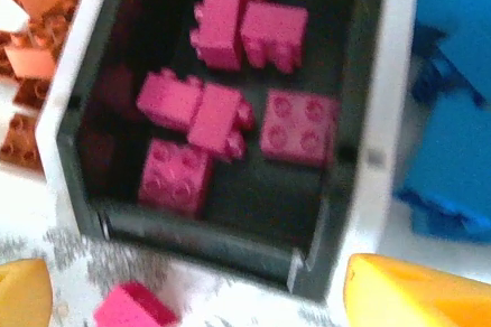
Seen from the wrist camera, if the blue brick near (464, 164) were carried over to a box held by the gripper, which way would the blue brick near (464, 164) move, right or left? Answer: left
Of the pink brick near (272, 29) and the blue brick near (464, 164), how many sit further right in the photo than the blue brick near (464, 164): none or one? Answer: none
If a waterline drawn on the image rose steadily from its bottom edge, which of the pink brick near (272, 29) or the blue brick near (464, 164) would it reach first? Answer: the blue brick
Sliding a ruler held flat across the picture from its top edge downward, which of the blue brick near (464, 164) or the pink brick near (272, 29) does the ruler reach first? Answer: the pink brick
